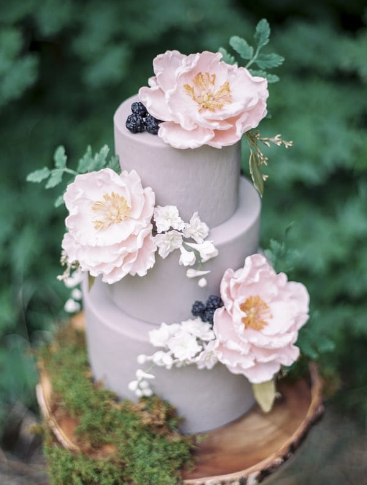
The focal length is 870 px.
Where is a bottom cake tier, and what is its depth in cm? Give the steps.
Location: (170, 385)
Edge pixels: (85, 320), (236, 418)
Apparent span = sqrt((236 - 85)**2 + (418 - 320)**2) = 180 px
Actual span ~ 19.3 cm
Distance = focal length * actual span / apparent span = 870 * 19.3 / 180 = 93.3 cm
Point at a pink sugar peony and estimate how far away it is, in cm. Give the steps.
Location: (202, 99)
Edge pixels: (140, 88), (266, 111)
Apparent span = sqrt((266 - 140)**2 + (111 - 88)**2) = 128 px
Actual span ~ 12.0 cm
Distance = focal length * actual span / apparent span = 870 * 12.0 / 128 = 81.6 cm
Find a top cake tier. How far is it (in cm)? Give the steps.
Location: (181, 172)
Edge pixels: (115, 133), (236, 203)
Apparent span = sqrt((236 - 115)**2 + (203 - 133)**2) = 140 px
Actual span ~ 13.7 cm
Distance = focal length * actual span / apparent span = 870 * 13.7 / 140 = 85.1 cm
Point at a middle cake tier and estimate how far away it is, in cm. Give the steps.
Location: (173, 279)
Edge pixels: (130, 315), (260, 209)
Apparent span = sqrt((260 - 130)**2 + (315 - 209)**2) = 168 px
Actual span ~ 17.2 cm
Distance = focal length * actual span / apparent span = 870 * 17.2 / 168 = 89.1 cm
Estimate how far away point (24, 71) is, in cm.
122.2
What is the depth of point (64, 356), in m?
1.045
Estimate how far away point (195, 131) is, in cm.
81.1
